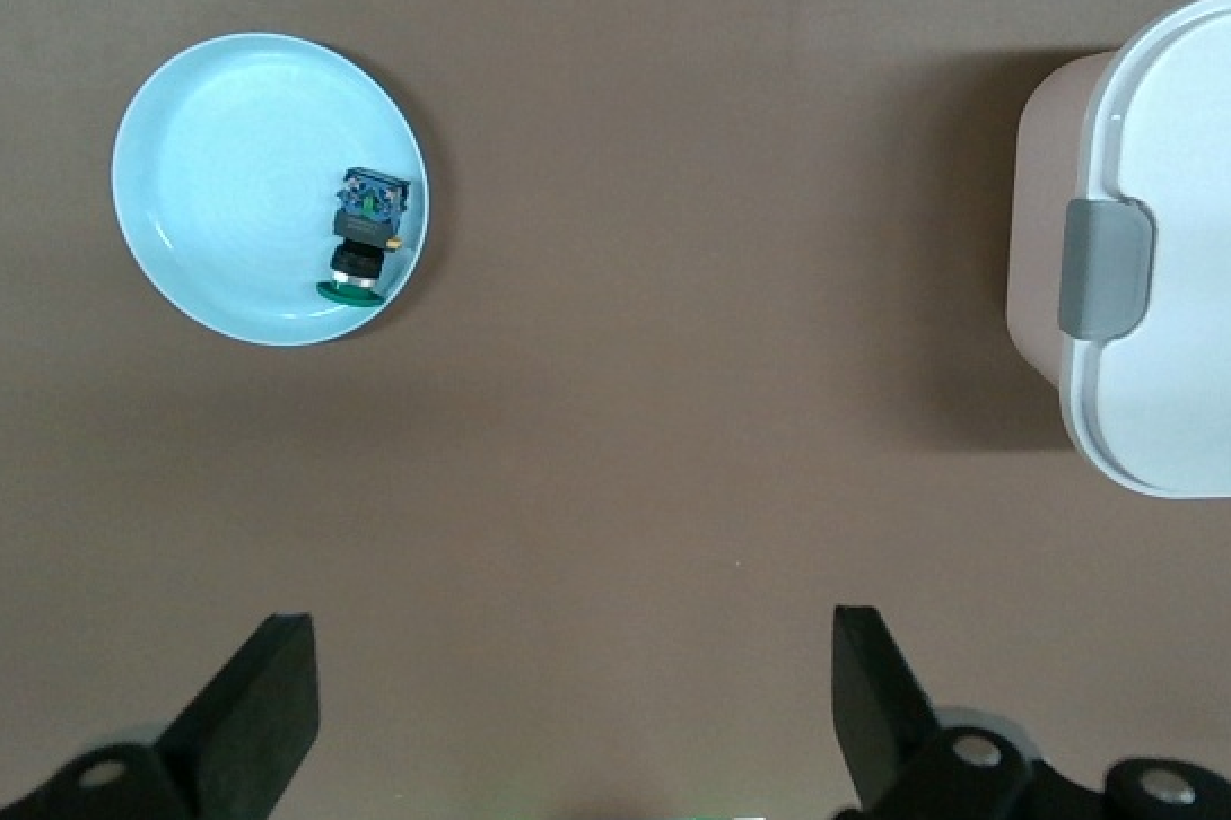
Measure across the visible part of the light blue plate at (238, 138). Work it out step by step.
Actual size ~ 18.4 cm
Opposite edges: (271, 35), (271, 344)
Apparent size = 344 - 35 = 309 px
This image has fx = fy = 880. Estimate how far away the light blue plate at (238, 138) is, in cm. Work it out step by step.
Distance = focal length * actual size / apparent size = 880 * 18.4 / 309 = 52.4 cm
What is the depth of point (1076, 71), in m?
0.461
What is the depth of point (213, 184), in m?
0.525
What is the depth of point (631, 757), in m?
0.628
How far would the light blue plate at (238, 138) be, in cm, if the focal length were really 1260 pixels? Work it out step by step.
Distance = focal length * actual size / apparent size = 1260 * 18.4 / 309 = 75.0 cm
